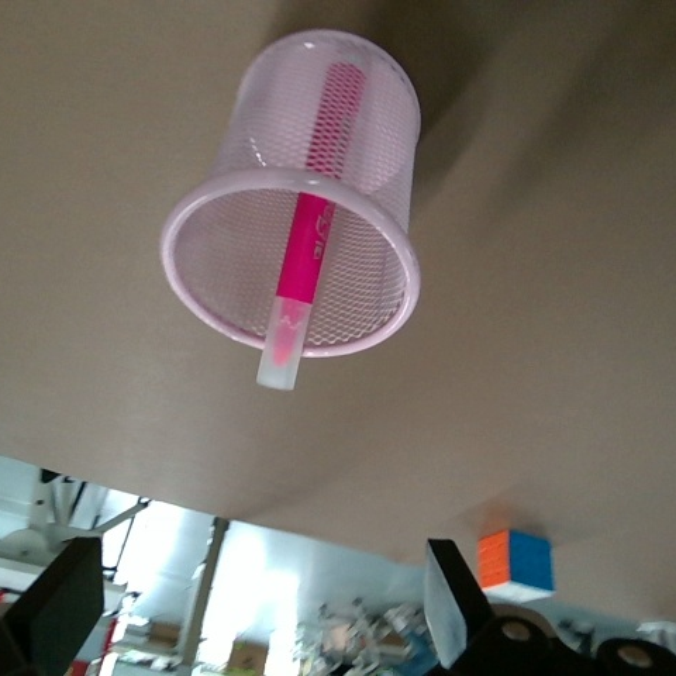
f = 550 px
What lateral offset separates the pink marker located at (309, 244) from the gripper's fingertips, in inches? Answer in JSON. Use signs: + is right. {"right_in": 0.5}
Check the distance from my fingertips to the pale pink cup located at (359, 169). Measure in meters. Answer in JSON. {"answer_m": 0.118}
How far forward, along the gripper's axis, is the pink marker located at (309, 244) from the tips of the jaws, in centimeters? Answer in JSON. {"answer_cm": 5.2}
